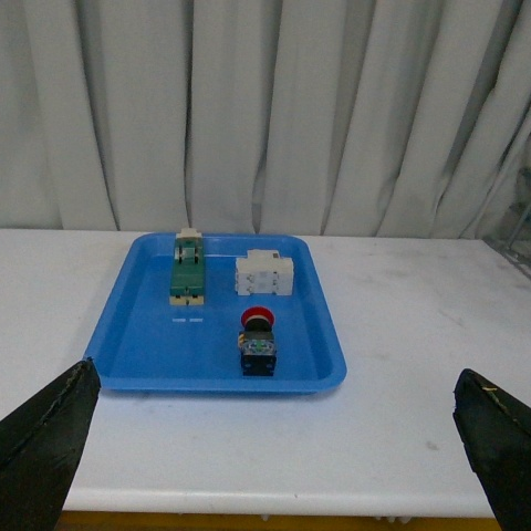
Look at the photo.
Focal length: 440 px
<question>Distance from the end of the fingers to the blue tray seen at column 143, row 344, please.</question>
<answer>421 mm.</answer>
<question>Along the approach direction, how far must the gripper still advance to reach the button?</question>
<answer>286 mm.</answer>
